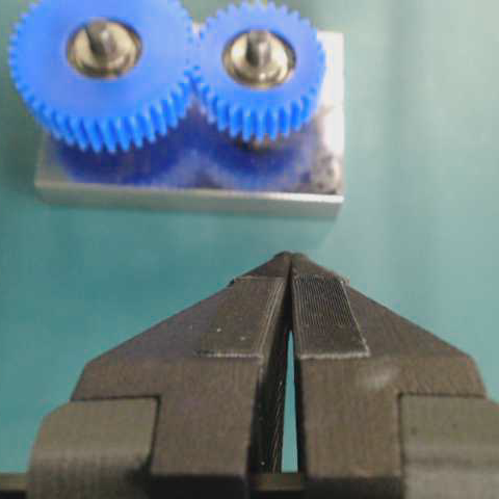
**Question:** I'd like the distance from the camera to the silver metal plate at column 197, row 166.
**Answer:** That's 312 mm.

